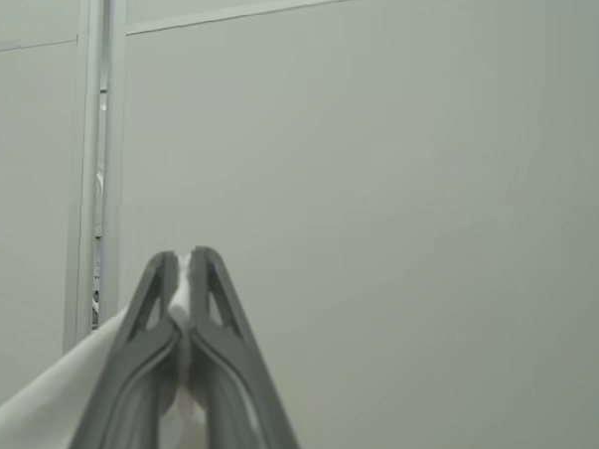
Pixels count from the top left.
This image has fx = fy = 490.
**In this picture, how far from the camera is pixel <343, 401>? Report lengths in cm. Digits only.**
62.4

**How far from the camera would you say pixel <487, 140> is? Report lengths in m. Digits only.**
0.683

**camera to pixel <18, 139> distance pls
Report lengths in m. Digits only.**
0.651

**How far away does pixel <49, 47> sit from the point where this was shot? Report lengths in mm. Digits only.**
621

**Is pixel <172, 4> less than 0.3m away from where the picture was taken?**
No

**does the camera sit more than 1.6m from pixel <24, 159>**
No

